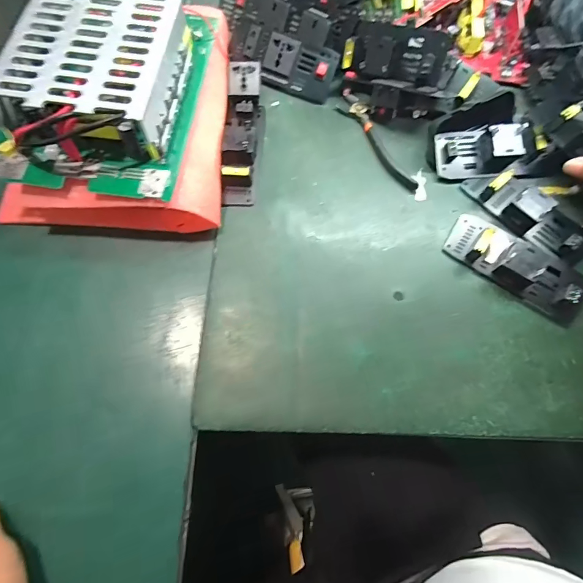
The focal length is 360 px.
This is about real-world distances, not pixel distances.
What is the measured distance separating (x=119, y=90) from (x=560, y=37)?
0.54m

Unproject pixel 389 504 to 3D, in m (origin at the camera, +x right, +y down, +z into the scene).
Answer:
(0.115, 0.252, 0.427)

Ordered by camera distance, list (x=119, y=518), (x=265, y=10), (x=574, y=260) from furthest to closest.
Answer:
1. (x=265, y=10)
2. (x=574, y=260)
3. (x=119, y=518)

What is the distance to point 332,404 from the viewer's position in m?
0.33

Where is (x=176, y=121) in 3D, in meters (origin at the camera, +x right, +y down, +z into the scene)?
(-0.118, -0.173, 0.361)

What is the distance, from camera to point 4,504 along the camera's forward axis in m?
0.29

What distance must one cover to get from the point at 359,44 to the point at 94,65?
304mm

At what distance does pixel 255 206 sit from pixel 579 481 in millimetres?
1172

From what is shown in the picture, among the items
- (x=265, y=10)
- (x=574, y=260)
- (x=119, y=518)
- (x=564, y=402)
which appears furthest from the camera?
(x=265, y=10)

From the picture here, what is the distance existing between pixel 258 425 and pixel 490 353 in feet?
0.76

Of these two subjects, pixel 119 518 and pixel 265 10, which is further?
pixel 265 10

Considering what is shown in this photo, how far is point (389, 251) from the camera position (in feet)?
1.26

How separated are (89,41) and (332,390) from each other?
394 millimetres

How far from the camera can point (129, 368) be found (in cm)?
33.8

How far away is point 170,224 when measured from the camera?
1.269 ft

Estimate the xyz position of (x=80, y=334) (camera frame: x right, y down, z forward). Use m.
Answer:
(-0.204, 0.041, 0.343)

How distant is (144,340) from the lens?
13.56 inches

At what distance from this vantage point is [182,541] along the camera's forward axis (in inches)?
11.54

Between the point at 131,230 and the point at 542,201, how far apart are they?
43.6 cm

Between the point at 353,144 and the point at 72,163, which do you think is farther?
the point at 353,144

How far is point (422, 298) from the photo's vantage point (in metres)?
0.37

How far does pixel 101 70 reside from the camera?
0.32 meters

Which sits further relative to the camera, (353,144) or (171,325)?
(353,144)
